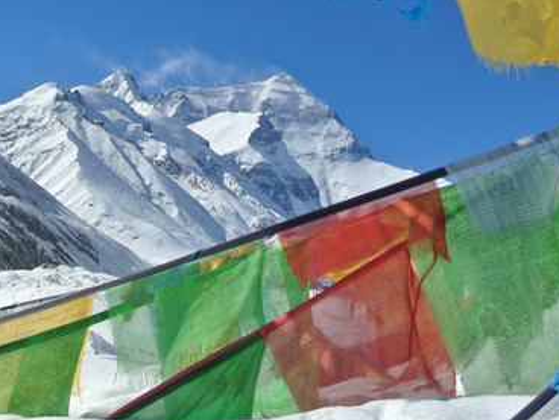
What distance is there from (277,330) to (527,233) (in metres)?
1.27

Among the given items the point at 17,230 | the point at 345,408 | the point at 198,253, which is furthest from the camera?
the point at 17,230

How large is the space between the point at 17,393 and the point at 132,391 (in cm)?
88

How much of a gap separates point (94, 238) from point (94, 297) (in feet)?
248

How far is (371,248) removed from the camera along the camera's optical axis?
14.3 ft

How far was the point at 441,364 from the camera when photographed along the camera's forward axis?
12.9 ft

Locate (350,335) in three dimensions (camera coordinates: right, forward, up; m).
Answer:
(0.34, 3.90, -0.61)

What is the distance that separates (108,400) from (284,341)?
69.1 inches

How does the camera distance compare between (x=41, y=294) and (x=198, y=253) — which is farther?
(x=41, y=294)

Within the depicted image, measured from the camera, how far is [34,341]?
4178 mm

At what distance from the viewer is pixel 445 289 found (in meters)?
3.91

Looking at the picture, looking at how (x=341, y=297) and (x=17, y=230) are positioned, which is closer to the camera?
(x=341, y=297)

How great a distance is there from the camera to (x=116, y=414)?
3787mm

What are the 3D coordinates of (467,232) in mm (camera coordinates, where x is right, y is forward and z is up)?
(895, 3854, -102)

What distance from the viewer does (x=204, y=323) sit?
15.4 feet

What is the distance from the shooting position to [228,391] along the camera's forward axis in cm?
385

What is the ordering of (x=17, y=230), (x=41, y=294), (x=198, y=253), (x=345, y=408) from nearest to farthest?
(x=345, y=408)
(x=198, y=253)
(x=41, y=294)
(x=17, y=230)

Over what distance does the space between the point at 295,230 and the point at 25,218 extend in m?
64.3

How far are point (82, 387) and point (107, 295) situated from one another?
1949 mm

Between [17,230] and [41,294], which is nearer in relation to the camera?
[41,294]

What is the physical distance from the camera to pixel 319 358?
12.8 feet

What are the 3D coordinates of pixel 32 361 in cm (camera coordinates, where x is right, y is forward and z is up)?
(-134, 418, -82)

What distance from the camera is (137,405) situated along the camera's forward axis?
3.79m
